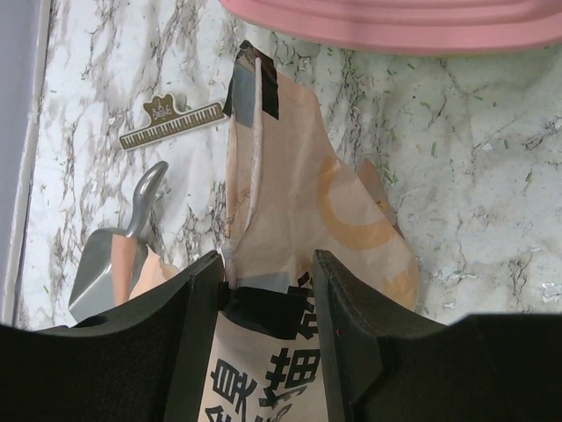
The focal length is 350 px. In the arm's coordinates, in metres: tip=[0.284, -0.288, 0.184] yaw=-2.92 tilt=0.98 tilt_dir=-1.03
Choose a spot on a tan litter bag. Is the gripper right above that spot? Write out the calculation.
Tan litter bag: pixel (295, 200)
Going straight down, the gripper lands at: (267, 258)
Gap right in the image ~ 0.011 m
Gap up in the image ~ 0.025 m
Image right, in the arm's axes = (cos(yaw), sin(yaw)) = (cos(-2.92), sin(-2.92)) = (-0.976, -0.220)
Image up, in the arm's axes = (-sin(yaw), cos(yaw)) = (0.220, -0.976)
Move = gap right * image right + gap up * image up = 0.011 * (-0.976, -0.220) + 0.025 * (0.220, -0.976) = (-0.005, -0.027) m
Goal = tip + move = (0.284, -0.288) + (-0.005, -0.027) = (0.279, -0.315) m
Distance to move = sqrt((-0.005)**2 + (-0.027)**2) = 0.027 m
Lined up (within 0.02 m)? 0.027 >= 0.02, so no
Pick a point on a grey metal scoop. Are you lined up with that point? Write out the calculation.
Grey metal scoop: pixel (92, 289)
Going straight down, the gripper lands at: (267, 258)
Gap right in the image ~ -0.316 m
Gap up in the image ~ -0.060 m
Image right, in the arm's axes = (cos(yaw), sin(yaw)) = (cos(-2.92), sin(-2.92)) = (-0.976, -0.220)
Image up, in the arm's axes = (-sin(yaw), cos(yaw)) = (0.220, -0.976)
Move = gap right * image right + gap up * image up = -0.316 * (-0.976, -0.220) + (-0.060) * (0.220, -0.976) = (0.295, 0.128) m
Goal = tip + move = (0.284, -0.288) + (0.295, 0.128) = (0.579, -0.160) m
Distance to move = sqrt(0.295**2 + 0.128**2) = 0.322 m
Lined up (within 0.02 m)? 0.322 >= 0.02, so no
